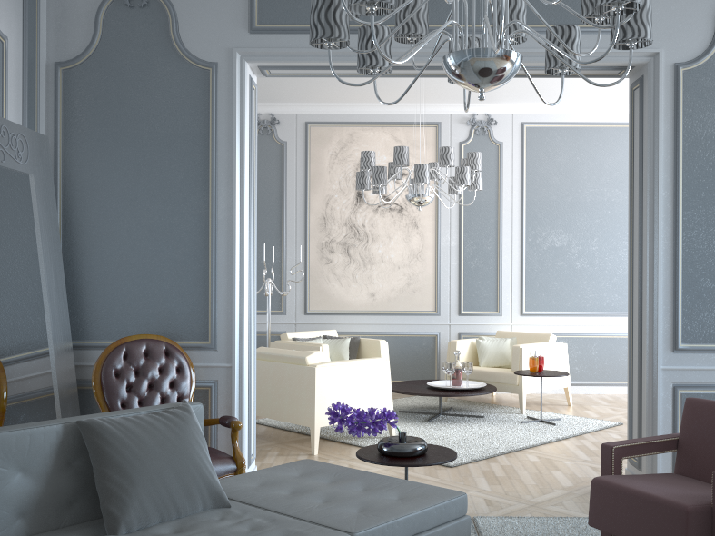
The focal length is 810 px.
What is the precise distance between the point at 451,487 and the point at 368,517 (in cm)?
185

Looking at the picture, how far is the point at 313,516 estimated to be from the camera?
2.49 meters

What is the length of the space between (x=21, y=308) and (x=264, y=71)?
1.69 metres

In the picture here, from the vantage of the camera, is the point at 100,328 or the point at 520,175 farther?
the point at 520,175

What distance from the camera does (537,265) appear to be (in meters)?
7.63

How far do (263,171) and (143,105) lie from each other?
3.64 metres

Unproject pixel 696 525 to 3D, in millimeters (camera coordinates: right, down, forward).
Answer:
(1121, 852, 2631)

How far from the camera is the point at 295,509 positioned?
101 inches

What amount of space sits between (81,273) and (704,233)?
313cm

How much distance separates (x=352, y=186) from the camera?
7.69 metres

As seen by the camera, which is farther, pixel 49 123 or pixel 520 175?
pixel 520 175

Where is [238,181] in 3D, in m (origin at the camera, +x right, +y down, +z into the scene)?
(-0.60, -0.44, 4.07)

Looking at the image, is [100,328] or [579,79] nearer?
[100,328]

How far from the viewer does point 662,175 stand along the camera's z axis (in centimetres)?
400

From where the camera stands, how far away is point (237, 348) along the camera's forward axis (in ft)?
13.3

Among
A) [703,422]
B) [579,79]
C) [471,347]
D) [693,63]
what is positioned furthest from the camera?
[471,347]

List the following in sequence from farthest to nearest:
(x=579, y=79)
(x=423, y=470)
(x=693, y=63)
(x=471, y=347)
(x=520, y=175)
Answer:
(x=520, y=175) > (x=471, y=347) > (x=579, y=79) > (x=423, y=470) > (x=693, y=63)

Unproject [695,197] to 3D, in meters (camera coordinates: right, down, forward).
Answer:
(1.69, -0.35, 3.99)

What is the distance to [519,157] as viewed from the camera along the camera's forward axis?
301 inches

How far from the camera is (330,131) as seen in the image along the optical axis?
7706mm

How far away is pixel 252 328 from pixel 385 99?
3.80 metres

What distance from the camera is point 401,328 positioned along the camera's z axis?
25.2 ft

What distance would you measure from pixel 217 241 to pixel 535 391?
349 centimetres
